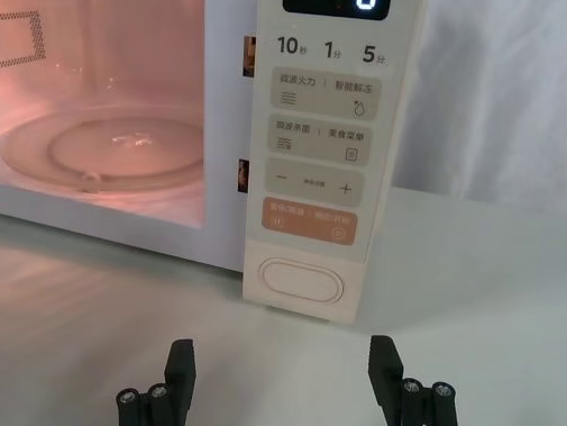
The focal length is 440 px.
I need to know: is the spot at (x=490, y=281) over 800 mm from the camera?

no

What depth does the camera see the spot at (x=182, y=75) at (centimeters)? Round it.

58 cm

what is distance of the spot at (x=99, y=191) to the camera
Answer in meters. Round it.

0.37 m

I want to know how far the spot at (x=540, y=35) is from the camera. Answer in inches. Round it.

20 in

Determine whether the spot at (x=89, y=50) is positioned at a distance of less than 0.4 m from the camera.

no

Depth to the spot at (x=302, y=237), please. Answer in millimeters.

284 mm

